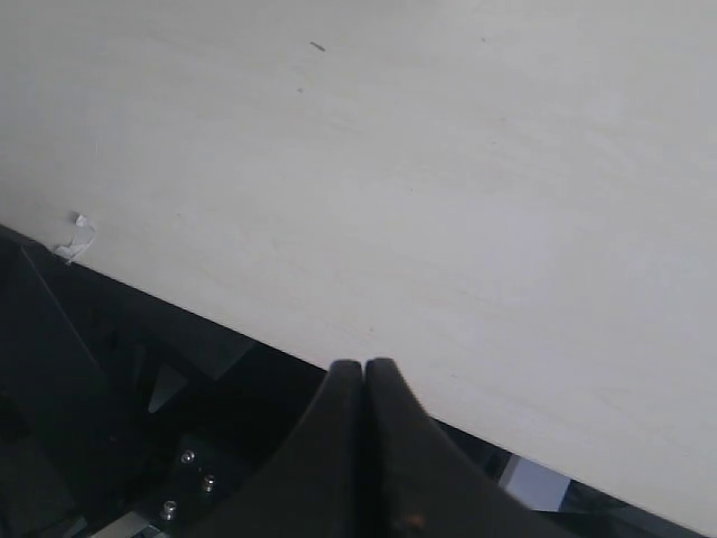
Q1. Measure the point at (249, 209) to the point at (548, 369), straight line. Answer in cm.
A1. Looks like 23.7 cm.

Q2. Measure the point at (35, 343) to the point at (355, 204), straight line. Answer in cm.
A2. Looks like 32.0 cm.

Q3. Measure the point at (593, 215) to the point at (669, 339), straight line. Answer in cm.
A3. Looks like 8.2 cm.

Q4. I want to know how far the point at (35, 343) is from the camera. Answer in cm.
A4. Depth: 48.9 cm.

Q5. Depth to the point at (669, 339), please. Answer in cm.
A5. Roughly 31.9 cm.

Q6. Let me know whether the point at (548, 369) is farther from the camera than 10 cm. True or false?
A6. True.

